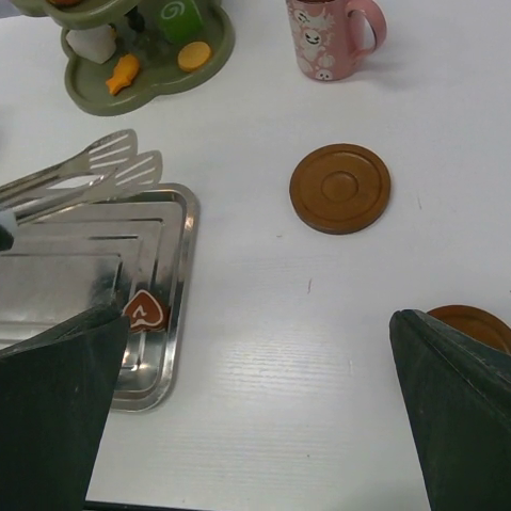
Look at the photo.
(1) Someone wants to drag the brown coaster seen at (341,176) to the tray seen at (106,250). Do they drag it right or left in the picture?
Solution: left
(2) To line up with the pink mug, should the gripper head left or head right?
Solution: right
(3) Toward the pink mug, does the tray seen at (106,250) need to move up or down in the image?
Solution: up
